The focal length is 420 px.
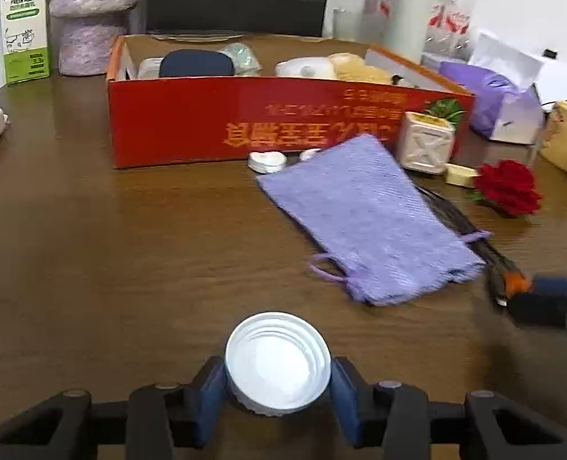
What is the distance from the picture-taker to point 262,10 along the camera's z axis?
54.1 cm

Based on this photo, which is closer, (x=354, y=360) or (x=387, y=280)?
(x=354, y=360)

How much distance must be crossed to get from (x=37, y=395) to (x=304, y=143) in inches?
10.49

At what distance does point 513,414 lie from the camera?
0.257 ft

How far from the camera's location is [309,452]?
0.467ft

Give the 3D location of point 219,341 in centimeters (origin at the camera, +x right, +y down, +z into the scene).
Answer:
(-2.9, 4.9, 18.3)

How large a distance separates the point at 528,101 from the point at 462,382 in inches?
16.94

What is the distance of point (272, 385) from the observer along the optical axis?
0.454ft

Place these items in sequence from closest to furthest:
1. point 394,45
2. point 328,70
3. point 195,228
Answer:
point 195,228
point 328,70
point 394,45

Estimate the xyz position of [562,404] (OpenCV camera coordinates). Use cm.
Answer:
(14.0, 8.4, 16.5)

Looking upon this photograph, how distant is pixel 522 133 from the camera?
0.482 meters

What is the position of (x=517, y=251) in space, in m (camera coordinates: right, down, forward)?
(0.169, 0.013, 0.274)

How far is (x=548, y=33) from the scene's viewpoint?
72.5 centimetres

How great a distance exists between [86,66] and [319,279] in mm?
501

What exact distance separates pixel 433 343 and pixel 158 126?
9.12 inches

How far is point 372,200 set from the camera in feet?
0.940

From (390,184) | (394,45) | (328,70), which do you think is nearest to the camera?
(390,184)

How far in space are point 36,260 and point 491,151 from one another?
1.521 ft

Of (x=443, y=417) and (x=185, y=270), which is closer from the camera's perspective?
(x=443, y=417)

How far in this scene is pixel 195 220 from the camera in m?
0.259

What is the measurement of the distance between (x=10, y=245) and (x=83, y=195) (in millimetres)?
67

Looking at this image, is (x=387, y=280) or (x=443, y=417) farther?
(x=387, y=280)

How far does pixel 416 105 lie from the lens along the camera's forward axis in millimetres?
346
